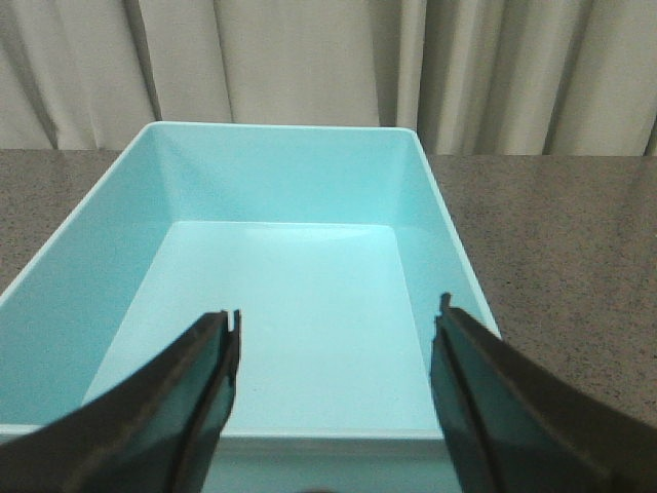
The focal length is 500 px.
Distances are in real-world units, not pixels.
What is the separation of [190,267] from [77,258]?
129 mm

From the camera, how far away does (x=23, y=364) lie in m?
0.256

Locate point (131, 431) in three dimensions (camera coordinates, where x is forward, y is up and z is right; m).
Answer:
(0.069, -0.028, -0.027)

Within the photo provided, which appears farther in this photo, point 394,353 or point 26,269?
point 394,353

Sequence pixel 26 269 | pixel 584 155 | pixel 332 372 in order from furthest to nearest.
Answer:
1. pixel 584 155
2. pixel 332 372
3. pixel 26 269

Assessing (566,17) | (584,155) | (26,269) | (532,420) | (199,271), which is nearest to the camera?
(532,420)

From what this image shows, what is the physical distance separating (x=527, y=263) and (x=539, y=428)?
16.35 inches

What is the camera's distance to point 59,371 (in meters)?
0.288

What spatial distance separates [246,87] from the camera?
0.617 meters

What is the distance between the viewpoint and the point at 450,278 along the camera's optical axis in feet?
0.991

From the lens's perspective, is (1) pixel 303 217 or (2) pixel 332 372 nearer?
(2) pixel 332 372

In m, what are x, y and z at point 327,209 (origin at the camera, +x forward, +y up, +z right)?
(0.490, 0.014, -0.001)

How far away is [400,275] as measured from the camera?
43.3cm

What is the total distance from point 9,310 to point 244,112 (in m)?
0.430

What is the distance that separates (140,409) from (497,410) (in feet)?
0.185

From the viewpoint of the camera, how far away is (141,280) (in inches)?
16.36

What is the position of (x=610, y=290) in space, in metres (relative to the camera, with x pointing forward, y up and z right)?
(0.427, -0.056, 0.236)

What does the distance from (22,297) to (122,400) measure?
0.220 metres

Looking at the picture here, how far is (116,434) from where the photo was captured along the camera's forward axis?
0.068m

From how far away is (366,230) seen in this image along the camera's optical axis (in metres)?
0.492

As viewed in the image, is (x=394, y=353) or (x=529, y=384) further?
(x=394, y=353)

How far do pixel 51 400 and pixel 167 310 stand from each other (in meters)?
0.117

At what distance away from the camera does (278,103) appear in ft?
2.054
